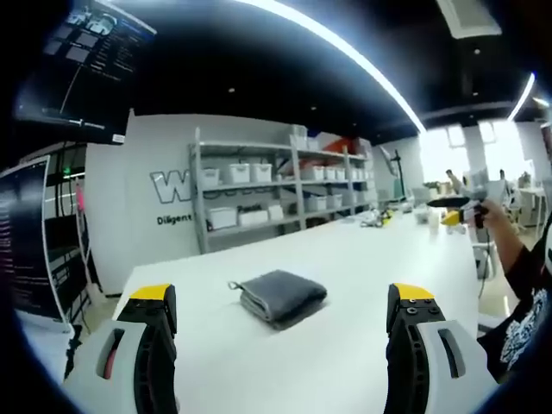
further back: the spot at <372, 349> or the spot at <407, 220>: the spot at <407, 220>
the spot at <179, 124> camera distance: 2.47m
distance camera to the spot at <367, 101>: 3.10m
